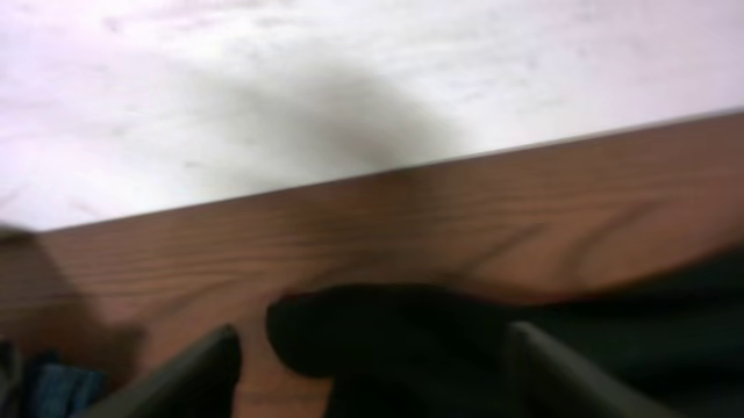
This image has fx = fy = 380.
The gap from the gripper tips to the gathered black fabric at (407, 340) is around 0.141 meters.
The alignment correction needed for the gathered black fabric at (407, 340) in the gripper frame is 0.020 meters to the right and 0.099 meters down.
